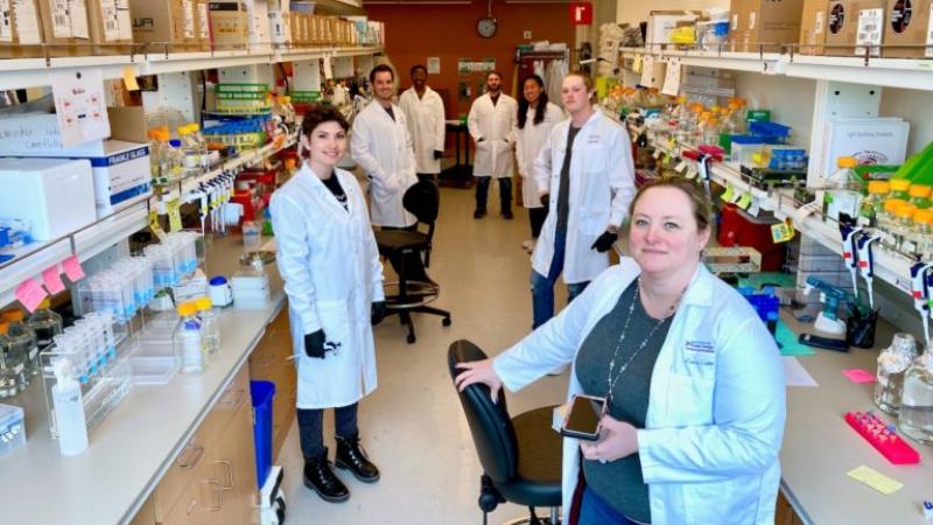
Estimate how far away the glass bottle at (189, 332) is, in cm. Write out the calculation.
Edges: (186, 300), (194, 373)
True span ≈ 23.6 cm
Span in pixels = sqrt((194 - 186)^2 + (373 - 300)^2) = 73 px
Focal length ≈ 750 px
Depth = focal length * true span / span in pixels = 750 * 23.6 / 73 = 242.5 cm
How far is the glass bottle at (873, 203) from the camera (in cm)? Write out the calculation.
Edges: (886, 179), (867, 226)
True span ≈ 14.3 cm
Span in pixels = sqrt((886 - 867)^2 + (226 - 179)^2) = 51 px
Depth = focal length * true span / span in pixels = 750 * 14.3 / 51 = 210.3 cm
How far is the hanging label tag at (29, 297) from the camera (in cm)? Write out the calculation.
Edges: (19, 302), (42, 282)
True span ≈ 7.1 cm
Span in pixels = sqrt((42 - 19)^2 + (302 - 282)^2) = 30 px
Depth = focal length * true span / span in pixels = 750 * 7.1 / 30 = 177.5 cm
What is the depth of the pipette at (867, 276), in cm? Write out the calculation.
Edges: (871, 234), (869, 307)
True span ≈ 19.3 cm
Span in pixels = sqrt((871 - 869)^2 + (307 - 234)^2) = 73 px
Depth = focal length * true span / span in pixels = 750 * 19.3 / 73 = 198.3 cm
